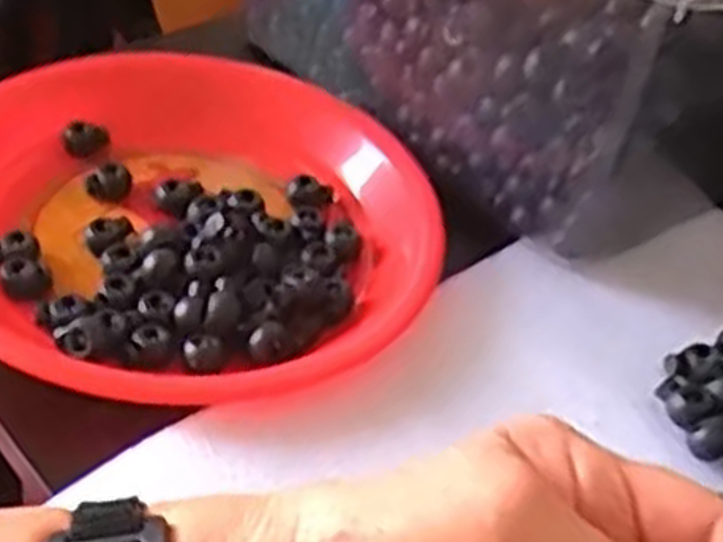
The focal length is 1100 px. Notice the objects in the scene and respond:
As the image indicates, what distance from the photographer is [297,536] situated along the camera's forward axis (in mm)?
294

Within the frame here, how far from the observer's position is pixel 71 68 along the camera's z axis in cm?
53.9

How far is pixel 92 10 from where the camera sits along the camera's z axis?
0.743 meters

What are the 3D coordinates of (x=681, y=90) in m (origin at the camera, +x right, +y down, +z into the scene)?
(0.127, -0.072, 0.474)

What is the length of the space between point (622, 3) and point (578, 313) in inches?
5.01

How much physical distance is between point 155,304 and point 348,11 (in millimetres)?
191

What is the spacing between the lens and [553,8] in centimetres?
47.9

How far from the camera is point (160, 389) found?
15.76 inches

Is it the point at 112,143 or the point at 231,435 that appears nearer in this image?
the point at 231,435

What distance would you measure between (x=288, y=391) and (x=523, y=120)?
16.4 cm

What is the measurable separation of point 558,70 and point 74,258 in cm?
22.1

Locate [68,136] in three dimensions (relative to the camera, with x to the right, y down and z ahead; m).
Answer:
(-0.141, -0.065, 0.520)

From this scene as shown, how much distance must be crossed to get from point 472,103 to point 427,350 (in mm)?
126

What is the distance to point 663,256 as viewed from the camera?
581 millimetres

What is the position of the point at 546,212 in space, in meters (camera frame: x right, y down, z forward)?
(0.080, -0.025, 0.505)

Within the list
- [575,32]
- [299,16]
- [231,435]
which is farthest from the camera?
[299,16]

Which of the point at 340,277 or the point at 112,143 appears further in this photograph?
the point at 112,143

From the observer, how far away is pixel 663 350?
1.541 feet

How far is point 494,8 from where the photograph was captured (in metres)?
0.482

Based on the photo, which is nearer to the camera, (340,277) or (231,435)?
(231,435)

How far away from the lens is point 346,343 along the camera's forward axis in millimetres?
432

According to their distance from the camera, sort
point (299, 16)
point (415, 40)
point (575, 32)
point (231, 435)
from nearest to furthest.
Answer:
1. point (231, 435)
2. point (575, 32)
3. point (415, 40)
4. point (299, 16)

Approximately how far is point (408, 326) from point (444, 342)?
0.62 inches
